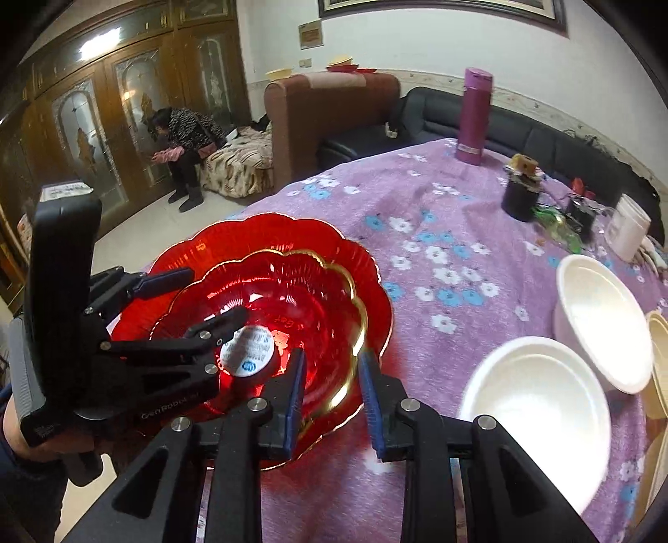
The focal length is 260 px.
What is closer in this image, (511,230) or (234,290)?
(234,290)

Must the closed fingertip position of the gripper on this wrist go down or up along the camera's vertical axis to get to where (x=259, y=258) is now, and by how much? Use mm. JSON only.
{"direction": "up", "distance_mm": 60}

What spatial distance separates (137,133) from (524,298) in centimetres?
316.8

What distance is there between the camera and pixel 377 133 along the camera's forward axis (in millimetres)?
1314

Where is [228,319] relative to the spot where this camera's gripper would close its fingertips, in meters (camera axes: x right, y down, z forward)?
(-0.066, -0.016, 0.026)

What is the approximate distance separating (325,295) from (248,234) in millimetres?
87

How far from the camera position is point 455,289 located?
0.215m

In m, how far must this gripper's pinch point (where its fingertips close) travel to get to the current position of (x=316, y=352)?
0.037

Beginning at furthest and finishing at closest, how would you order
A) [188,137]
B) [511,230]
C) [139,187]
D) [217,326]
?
1. [139,187]
2. [188,137]
3. [511,230]
4. [217,326]

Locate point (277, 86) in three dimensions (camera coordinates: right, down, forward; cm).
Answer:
(-24.6, -95.4, 92.2)

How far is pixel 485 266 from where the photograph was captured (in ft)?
0.759

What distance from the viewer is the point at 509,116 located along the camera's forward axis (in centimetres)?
91.2

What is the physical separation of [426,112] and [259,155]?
1034 mm

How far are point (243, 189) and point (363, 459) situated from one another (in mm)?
1866

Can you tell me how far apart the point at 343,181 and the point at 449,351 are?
268mm

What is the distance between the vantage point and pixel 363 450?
0.430 ft

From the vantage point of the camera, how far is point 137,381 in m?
0.088

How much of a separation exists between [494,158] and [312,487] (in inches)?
26.04

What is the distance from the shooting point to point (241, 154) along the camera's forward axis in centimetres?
137.2

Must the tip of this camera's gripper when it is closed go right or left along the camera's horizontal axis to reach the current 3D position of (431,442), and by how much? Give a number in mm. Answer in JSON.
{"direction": "right", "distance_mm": 27}

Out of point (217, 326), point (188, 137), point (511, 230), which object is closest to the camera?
point (217, 326)

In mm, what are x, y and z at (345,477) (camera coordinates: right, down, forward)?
(10, 110, 120)

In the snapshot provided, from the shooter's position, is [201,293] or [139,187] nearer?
[201,293]

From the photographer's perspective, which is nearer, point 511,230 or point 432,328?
point 432,328

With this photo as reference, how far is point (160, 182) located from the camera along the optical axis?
2255mm

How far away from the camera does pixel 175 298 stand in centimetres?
18.6

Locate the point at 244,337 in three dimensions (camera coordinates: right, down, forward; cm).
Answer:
(-6.0, 3.5, 17.2)
